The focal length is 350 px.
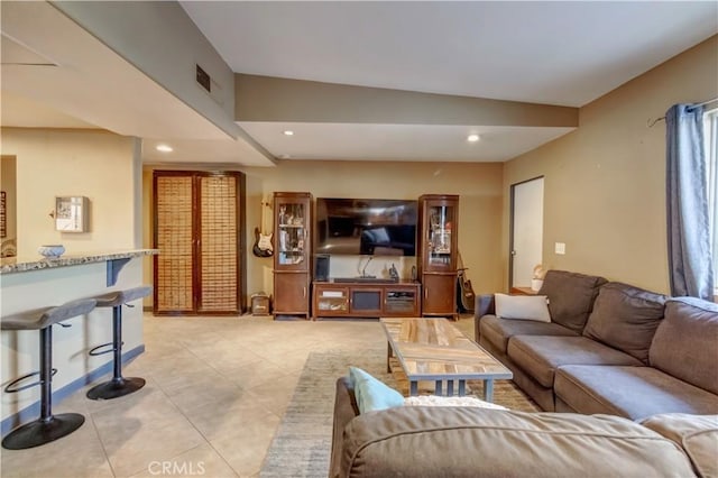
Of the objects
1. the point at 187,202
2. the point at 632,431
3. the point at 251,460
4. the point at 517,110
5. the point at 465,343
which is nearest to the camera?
the point at 632,431

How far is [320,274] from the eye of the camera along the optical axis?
5.20 metres

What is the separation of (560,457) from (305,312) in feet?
14.6

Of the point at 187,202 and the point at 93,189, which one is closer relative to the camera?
the point at 93,189

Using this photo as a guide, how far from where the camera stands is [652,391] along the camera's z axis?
70.7 inches

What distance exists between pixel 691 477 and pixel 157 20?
9.42 ft

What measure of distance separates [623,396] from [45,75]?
3.59m

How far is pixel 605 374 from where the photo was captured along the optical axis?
6.57 ft

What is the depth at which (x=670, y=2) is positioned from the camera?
6.12ft

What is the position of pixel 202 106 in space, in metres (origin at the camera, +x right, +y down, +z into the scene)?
(-1.22, -1.04, 2.71)

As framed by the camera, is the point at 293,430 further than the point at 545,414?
Yes

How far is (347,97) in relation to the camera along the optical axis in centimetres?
334

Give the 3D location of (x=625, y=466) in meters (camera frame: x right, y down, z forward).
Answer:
(0.48, 0.41, 0.63)

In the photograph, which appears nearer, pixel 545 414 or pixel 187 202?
pixel 545 414

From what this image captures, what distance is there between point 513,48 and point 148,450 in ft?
11.4

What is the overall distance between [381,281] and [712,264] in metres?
3.43

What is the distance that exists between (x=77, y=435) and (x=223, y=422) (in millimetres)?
858

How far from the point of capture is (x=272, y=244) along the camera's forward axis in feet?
17.3

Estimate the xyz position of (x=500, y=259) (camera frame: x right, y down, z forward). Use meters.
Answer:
(2.20, 0.32, 5.38)

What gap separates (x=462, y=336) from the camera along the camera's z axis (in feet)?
8.81

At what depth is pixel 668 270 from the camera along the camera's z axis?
2488mm

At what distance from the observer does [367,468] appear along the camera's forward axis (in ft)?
2.08

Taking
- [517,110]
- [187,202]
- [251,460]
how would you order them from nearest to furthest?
[251,460], [517,110], [187,202]
